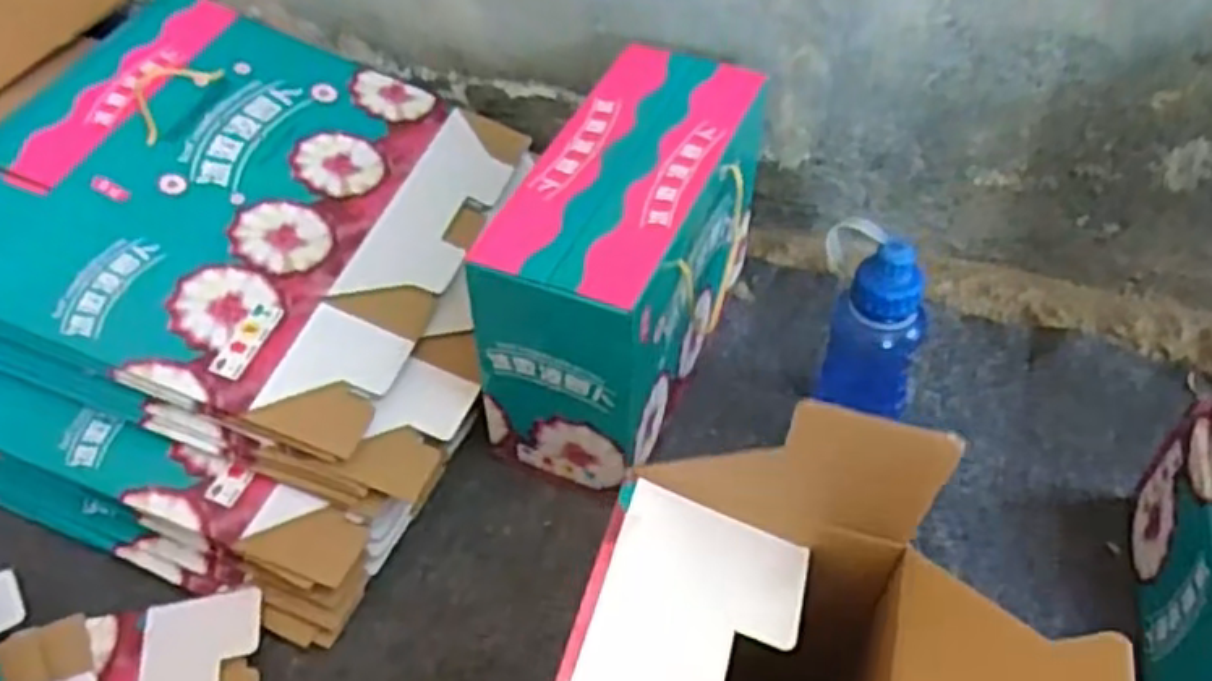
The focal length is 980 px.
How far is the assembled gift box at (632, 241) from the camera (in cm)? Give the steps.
Edges: (712, 59), (513, 457)
Actual size ≈ 41.4 cm
Size in the image = √((712 − 513)² + (457 − 59)²) = 445 px
Depth = focal length × actual size / size in the image = 980 × 41.4 / 445 = 91.2 cm
